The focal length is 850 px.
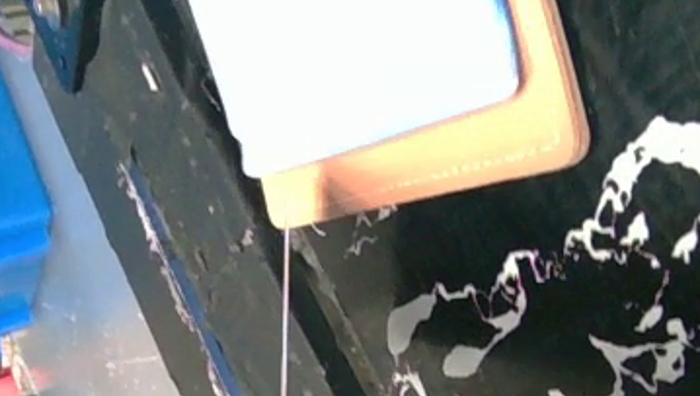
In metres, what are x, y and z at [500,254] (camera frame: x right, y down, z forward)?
(0.028, 0.011, 0.162)

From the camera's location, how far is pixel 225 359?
295 mm

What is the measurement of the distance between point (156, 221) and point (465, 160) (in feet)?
0.62

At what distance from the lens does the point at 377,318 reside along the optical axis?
20.3 cm

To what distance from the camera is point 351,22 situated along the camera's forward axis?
0.17 m

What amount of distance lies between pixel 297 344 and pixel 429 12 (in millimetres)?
125

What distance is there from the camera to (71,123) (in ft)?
1.24

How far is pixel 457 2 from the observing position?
14.3 cm

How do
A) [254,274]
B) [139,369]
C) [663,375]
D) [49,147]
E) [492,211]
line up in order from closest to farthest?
[663,375] < [492,211] < [254,274] < [139,369] < [49,147]

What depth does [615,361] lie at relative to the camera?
14.3 cm

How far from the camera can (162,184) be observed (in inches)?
12.15

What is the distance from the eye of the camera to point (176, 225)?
0.31m

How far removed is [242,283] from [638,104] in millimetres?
166

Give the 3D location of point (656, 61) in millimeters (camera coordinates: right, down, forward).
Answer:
(43, -19, 126)

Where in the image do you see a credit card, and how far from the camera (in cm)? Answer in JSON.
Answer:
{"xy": [283, 322], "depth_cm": 25.2}

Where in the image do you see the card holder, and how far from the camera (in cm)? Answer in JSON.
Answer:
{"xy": [443, 147], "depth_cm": 16.0}

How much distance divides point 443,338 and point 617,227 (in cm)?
5.6

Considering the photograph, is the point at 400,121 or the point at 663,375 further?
the point at 400,121

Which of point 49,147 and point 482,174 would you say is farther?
point 49,147
